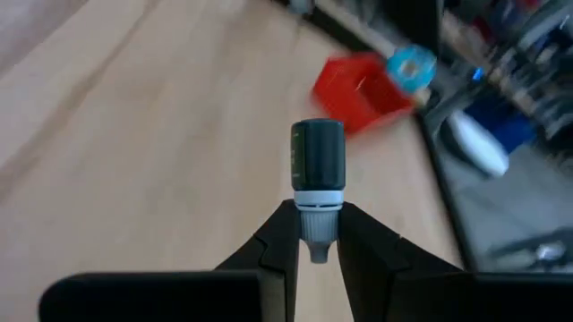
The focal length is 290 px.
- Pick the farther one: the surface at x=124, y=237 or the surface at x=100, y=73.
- The surface at x=100, y=73 is further away.
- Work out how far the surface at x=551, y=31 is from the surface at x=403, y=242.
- About 517.5 cm apart.
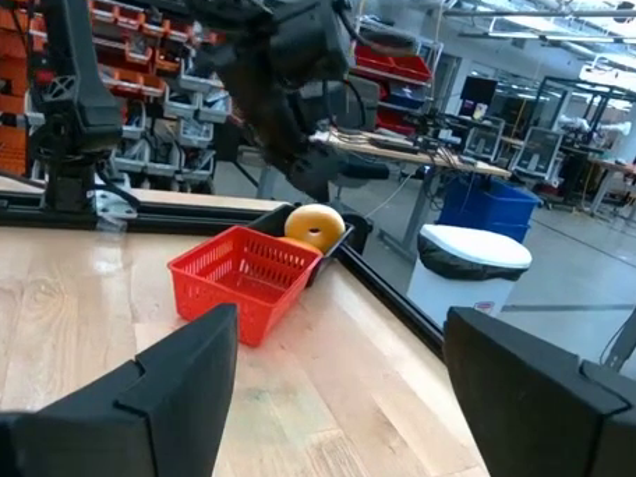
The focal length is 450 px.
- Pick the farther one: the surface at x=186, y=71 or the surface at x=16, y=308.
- The surface at x=186, y=71 is further away.
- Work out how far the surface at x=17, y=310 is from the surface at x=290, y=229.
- About 30.5 cm apart.
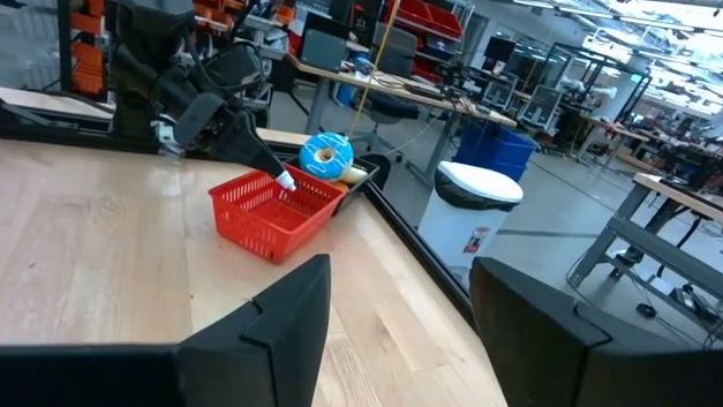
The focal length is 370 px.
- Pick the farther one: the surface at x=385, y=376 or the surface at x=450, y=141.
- The surface at x=450, y=141 is further away.
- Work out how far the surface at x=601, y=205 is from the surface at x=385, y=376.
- About 465.8 cm apart.
